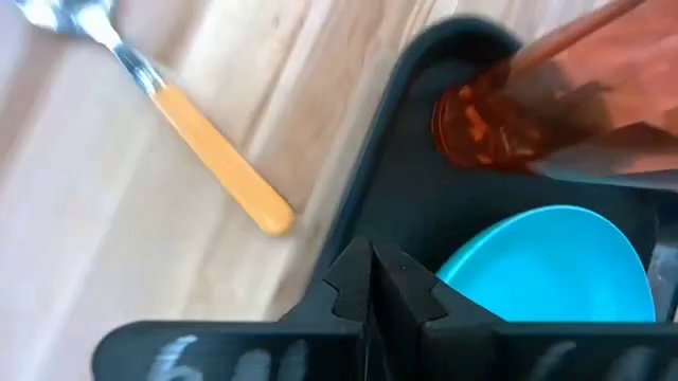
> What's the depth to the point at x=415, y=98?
Around 221 mm.
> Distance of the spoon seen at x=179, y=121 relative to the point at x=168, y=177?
Around 29 mm.
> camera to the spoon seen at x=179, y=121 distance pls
Around 171 mm.
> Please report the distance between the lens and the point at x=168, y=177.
Around 172 mm.
